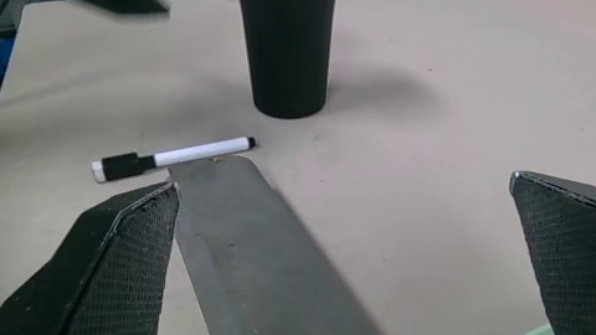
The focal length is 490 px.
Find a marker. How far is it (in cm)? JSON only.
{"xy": [121, 166], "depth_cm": 32.5}
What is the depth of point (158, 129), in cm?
38.4
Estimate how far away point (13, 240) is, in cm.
28.5
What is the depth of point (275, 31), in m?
0.360
